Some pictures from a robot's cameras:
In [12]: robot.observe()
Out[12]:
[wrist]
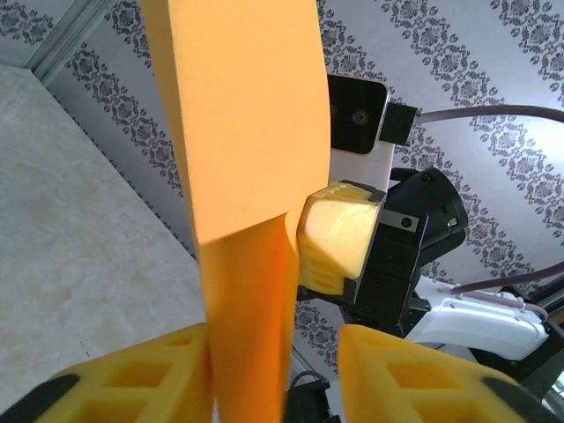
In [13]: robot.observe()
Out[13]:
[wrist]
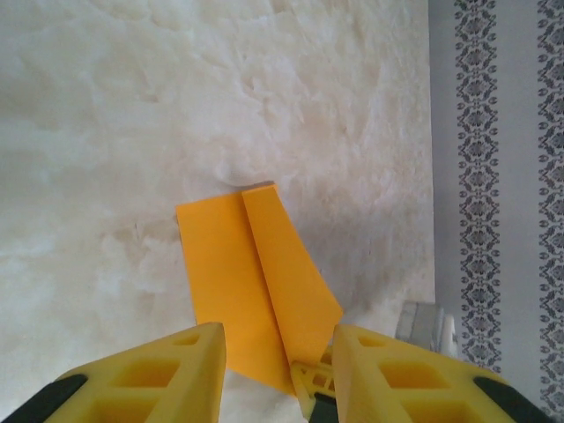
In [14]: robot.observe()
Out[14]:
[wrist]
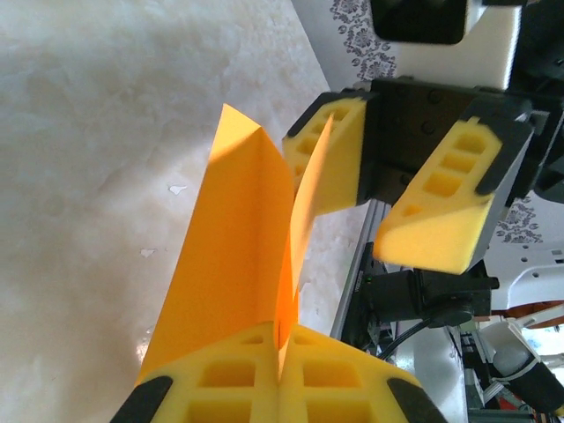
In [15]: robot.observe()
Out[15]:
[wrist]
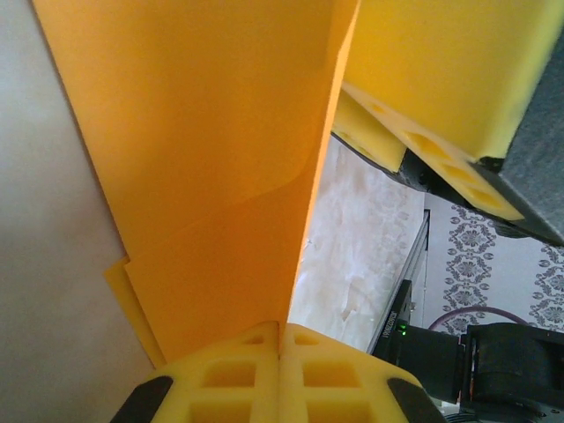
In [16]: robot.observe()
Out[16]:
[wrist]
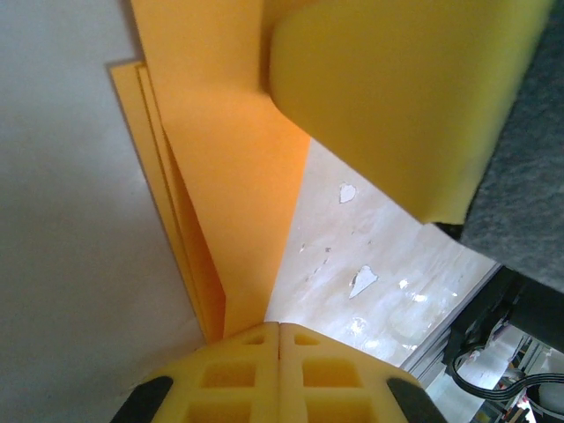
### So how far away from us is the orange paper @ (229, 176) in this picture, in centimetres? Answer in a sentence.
From the viewpoint of this photo, the orange paper @ (229, 176) is 6.7 centimetres away.

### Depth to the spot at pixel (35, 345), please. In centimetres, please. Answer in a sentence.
From the lens, the spot at pixel (35, 345) is about 5.7 centimetres away.

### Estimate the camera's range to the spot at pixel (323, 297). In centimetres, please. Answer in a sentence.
From the viewpoint of this photo, the spot at pixel (323, 297) is 11.1 centimetres away.

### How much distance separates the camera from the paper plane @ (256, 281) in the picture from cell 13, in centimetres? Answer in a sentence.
The camera's distance to the paper plane @ (256, 281) in the picture from cell 13 comes out to 25.8 centimetres.

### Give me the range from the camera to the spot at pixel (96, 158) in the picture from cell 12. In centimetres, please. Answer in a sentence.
The spot at pixel (96, 158) in the picture from cell 12 appears at a camera distance of 66.3 centimetres.

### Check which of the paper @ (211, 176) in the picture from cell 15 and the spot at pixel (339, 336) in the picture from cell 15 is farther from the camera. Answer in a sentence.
Between the paper @ (211, 176) in the picture from cell 15 and the spot at pixel (339, 336) in the picture from cell 15, the greater distance from the camera belongs to the spot at pixel (339, 336) in the picture from cell 15.

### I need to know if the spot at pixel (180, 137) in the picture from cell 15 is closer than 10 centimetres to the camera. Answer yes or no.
yes

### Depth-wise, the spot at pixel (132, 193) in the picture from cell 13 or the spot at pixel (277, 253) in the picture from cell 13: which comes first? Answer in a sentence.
For the spot at pixel (132, 193) in the picture from cell 13 versus the spot at pixel (277, 253) in the picture from cell 13, closer to the camera is the spot at pixel (132, 193) in the picture from cell 13.

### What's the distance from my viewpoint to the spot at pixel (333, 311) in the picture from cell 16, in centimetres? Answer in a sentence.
Measured from the camera, the spot at pixel (333, 311) in the picture from cell 16 is 12.0 centimetres away.

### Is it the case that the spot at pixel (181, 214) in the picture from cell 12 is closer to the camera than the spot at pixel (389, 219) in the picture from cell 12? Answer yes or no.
no

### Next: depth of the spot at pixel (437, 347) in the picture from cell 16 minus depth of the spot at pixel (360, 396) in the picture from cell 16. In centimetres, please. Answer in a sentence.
The distance from the camera to the spot at pixel (437, 347) in the picture from cell 16 exceeds that to the spot at pixel (360, 396) in the picture from cell 16 by 18.8 centimetres.

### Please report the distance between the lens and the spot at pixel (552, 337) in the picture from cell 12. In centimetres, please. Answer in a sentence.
The z-distance from the camera to the spot at pixel (552, 337) in the picture from cell 12 is 36.9 centimetres.

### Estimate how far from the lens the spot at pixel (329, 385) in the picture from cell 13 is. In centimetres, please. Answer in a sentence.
Seen from the camera, the spot at pixel (329, 385) in the picture from cell 13 lies at a depth of 24.9 centimetres.

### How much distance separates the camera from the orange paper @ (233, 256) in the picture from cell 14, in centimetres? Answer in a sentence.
The camera is separated from the orange paper @ (233, 256) in the picture from cell 14 by 12.6 centimetres.

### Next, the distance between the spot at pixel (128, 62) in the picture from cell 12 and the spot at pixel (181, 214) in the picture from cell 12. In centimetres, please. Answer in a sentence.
The Euclidean distance from the spot at pixel (128, 62) in the picture from cell 12 to the spot at pixel (181, 214) in the picture from cell 12 measures 33.2 centimetres.

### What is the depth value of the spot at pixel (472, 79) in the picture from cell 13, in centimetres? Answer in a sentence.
The spot at pixel (472, 79) in the picture from cell 13 appears at a camera distance of 67.9 centimetres.

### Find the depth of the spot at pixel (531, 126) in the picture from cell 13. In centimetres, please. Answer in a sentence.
The range from the camera to the spot at pixel (531, 126) in the picture from cell 13 is 62.9 centimetres.

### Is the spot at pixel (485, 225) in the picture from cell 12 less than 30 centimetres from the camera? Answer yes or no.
no

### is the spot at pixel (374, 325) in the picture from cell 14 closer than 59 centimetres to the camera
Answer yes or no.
yes

